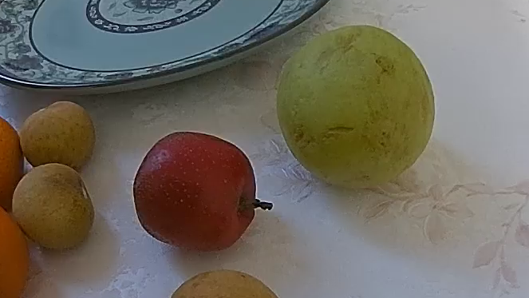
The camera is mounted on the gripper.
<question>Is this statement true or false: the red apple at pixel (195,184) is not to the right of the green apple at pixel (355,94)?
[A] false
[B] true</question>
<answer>[B]</answer>
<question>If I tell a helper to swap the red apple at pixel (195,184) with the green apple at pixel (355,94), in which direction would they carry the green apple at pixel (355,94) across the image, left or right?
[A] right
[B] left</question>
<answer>[B]</answer>
